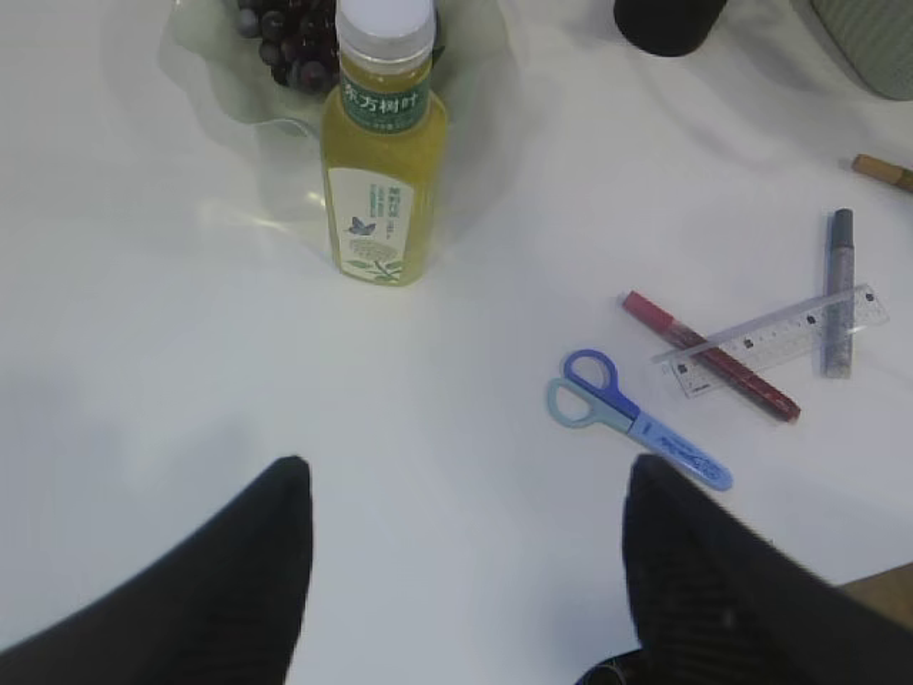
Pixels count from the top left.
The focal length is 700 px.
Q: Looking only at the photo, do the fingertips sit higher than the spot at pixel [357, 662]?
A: yes
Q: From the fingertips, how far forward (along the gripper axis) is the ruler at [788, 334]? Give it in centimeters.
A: 33.2 centimeters
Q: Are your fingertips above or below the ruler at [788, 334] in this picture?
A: below
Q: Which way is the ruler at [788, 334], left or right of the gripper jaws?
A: right
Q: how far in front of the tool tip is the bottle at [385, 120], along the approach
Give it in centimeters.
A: 22.6 centimeters
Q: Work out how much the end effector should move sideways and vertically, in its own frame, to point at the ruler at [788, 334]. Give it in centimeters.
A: 21.3 centimeters right and 10.4 centimeters down
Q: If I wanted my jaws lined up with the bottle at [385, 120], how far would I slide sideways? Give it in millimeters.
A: 36 millimeters left
